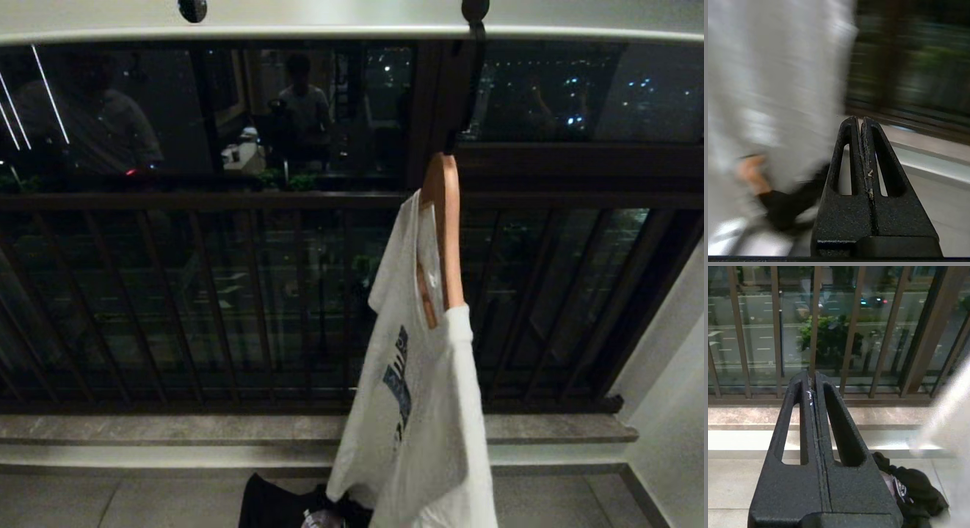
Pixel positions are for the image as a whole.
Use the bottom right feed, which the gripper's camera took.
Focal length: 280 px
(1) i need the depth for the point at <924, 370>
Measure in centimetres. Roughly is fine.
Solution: ~115 cm
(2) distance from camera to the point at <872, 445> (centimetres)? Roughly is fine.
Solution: ~129 cm
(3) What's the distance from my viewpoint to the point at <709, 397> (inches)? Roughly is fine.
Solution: ~42 in
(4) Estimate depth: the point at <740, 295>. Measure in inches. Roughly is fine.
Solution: ~32 in
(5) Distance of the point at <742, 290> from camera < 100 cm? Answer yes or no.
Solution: yes
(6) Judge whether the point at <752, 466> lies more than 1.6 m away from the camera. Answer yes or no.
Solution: no
